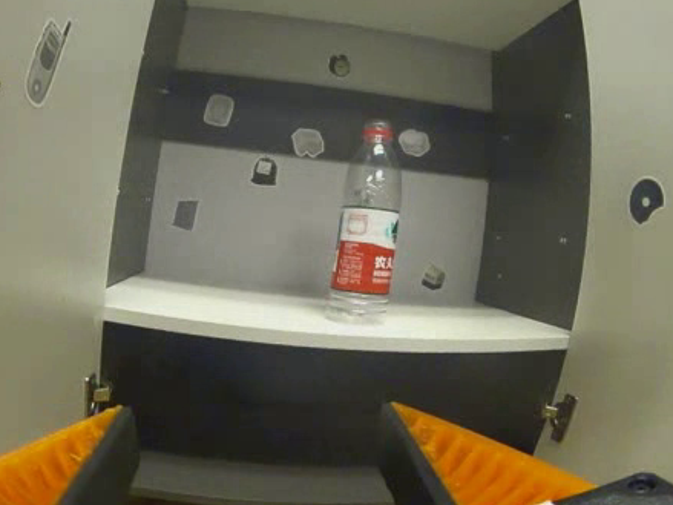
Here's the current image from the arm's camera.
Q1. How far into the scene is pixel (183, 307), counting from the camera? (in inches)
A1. 18.0 in from the camera.

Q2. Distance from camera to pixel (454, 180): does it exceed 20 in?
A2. yep

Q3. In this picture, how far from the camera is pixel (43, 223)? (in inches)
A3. Pixel (43, 223) sits about 10.0 in away.

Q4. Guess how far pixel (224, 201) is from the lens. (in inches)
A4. About 26.5 in.

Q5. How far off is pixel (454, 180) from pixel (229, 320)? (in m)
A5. About 0.451 m apart.

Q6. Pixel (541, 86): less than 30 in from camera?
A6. yep

